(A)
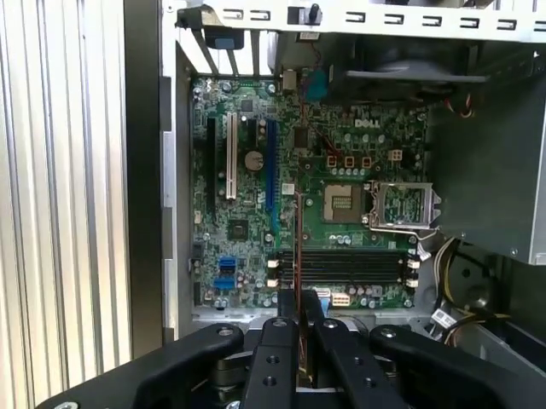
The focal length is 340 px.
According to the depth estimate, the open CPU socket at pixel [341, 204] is 36 centimeters from the camera.
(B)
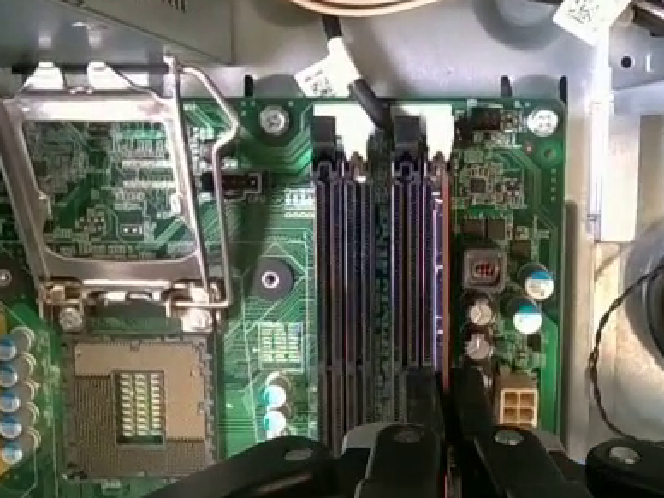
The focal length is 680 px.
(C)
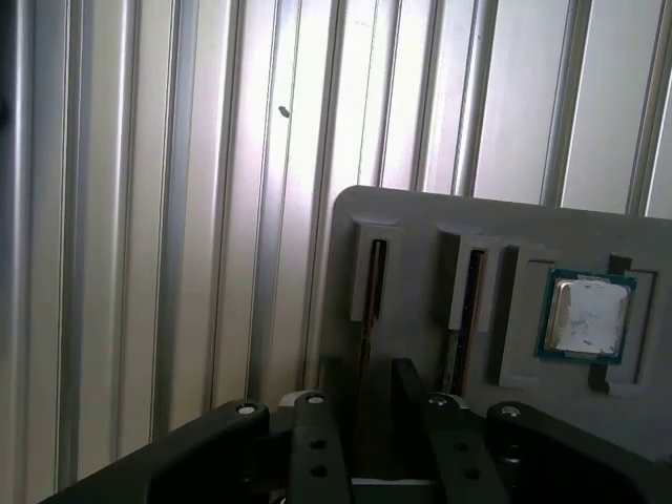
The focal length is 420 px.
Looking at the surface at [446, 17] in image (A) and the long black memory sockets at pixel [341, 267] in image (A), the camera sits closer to the surface at [446, 17] in image (A).
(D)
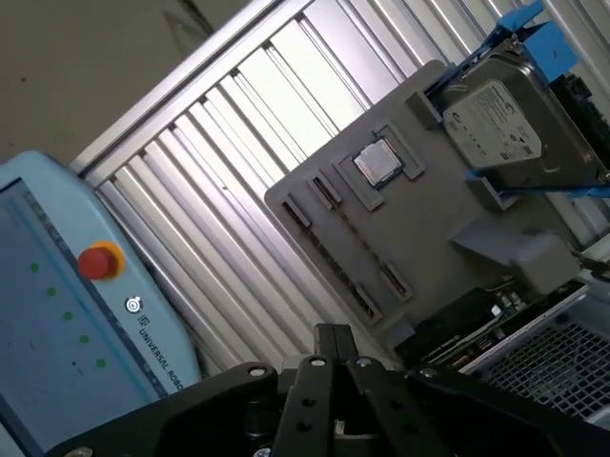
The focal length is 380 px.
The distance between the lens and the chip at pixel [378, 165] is 34 centimeters.
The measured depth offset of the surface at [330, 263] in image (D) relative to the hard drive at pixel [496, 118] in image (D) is 11 centimeters.
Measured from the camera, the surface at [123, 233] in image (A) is 37 centimeters away.
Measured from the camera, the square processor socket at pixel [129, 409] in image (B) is 20 centimeters away.
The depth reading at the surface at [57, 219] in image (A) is 37 centimeters.
